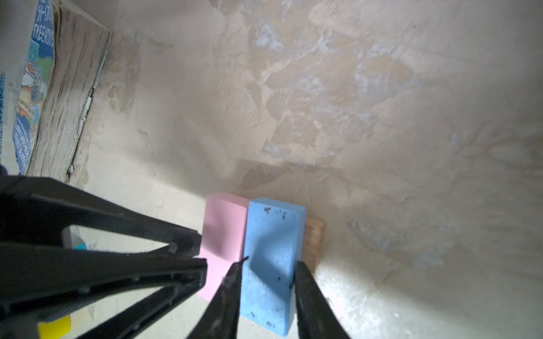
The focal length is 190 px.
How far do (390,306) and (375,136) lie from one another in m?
0.085

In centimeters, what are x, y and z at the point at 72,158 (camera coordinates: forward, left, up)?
(24.4, 25.1, 1.1)

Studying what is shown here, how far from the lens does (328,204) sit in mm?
115

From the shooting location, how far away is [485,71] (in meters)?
0.086

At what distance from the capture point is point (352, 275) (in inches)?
4.30

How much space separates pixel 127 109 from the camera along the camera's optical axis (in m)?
0.198

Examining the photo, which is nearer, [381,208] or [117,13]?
[381,208]

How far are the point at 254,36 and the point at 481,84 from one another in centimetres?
12.7

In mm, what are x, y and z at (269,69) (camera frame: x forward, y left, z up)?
(130, -1, 62)

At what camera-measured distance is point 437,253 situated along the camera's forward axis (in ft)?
0.306

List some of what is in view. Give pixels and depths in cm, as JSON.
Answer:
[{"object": "light blue wooden slab", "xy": [273, 229], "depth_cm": 9.7}]

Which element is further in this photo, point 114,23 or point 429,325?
point 114,23

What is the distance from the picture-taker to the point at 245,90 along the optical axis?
0.138 meters

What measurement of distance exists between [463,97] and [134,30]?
26.8cm

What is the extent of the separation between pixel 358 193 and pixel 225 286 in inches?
3.18

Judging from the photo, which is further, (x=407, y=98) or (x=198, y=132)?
(x=198, y=132)

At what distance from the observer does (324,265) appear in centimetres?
11.6

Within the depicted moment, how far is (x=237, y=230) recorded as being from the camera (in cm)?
10.7
